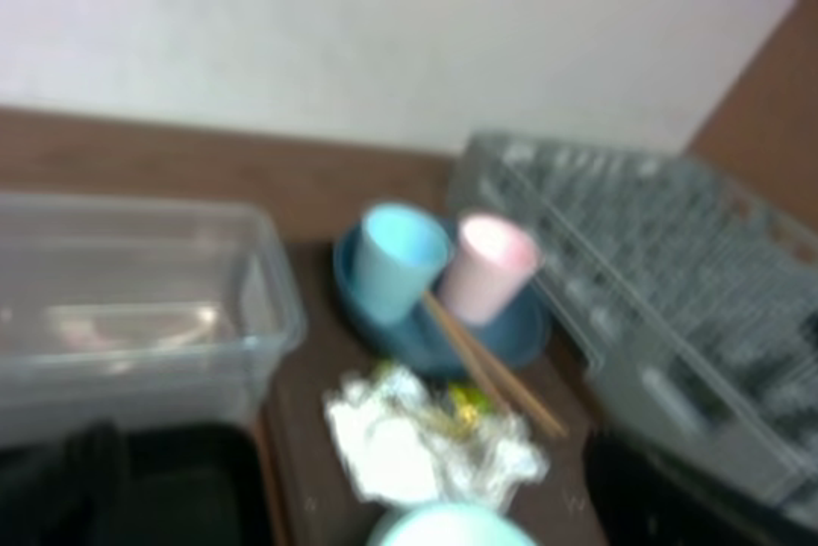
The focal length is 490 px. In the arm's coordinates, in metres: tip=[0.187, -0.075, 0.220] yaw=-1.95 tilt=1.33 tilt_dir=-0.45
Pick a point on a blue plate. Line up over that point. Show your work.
Blue plate: at (514, 335)
Where the gripper would land: below the picture
Offset right in the picture ≈ 0.210 m
Offset up in the picture ≈ 0.257 m
Picture right, in the arm's axes = (cos(yaw), sin(yaw)) = (cos(-1.95), sin(-1.95)) = (-0.370, -0.929)
Picture up, in the arm's axes = (-sin(yaw), cos(yaw)) = (0.929, -0.370)
Move = offset right * picture right + offset up * picture up = 0.210 * (-0.370, -0.929) + 0.257 * (0.929, -0.370) = (0.161, -0.290) m
New position = tip + move = (0.187, -0.075) + (0.161, -0.290) = (0.348, -0.365) m
Length of the move = sqrt(0.161^2 + (-0.290)^2) = 0.332 m
Lined up already (within 0.02 m)? 0.332 >= 0.02, so no
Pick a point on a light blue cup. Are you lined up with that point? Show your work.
Light blue cup: at (379, 278)
Where the gripper would land: below the picture
Offset right in the picture ≈ 0.071 m
Offset up in the picture ≈ 0.257 m
Picture right, in the arm's axes = (cos(yaw), sin(yaw)) = (cos(-1.95), sin(-1.95)) = (-0.370, -0.929)
Picture up, in the arm's axes = (-sin(yaw), cos(yaw)) = (0.929, -0.370)
Move = offset right * picture right + offset up * picture up = 0.071 * (-0.370, -0.929) + 0.257 * (0.929, -0.370) = (0.212, -0.161) m
New position = tip + move = (0.187, -0.075) + (0.212, -0.161) = (0.399, -0.236) m
Length of the move = sqrt(0.212^2 + (-0.161)^2) = 0.266 m
Lined up (within 0.02 m)? 0.266 >= 0.02, so no
